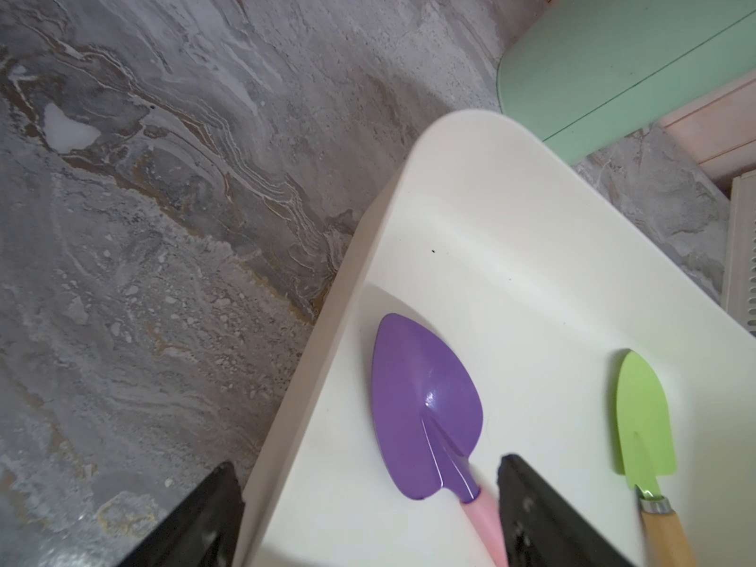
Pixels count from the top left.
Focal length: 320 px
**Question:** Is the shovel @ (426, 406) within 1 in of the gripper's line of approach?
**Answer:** No.

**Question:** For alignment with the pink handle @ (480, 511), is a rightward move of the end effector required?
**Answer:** Yes.

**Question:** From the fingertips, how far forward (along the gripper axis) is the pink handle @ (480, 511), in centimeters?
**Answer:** 4.9 cm.

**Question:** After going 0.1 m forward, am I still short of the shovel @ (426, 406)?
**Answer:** No.

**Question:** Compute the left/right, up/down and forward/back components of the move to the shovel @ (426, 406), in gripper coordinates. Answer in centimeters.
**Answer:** Right 3.2 cm / down 4.7 cm / forward 7.0 cm.

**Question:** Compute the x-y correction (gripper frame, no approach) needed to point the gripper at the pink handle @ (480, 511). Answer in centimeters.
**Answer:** Right 6.4 cm / down 10.4 cm.

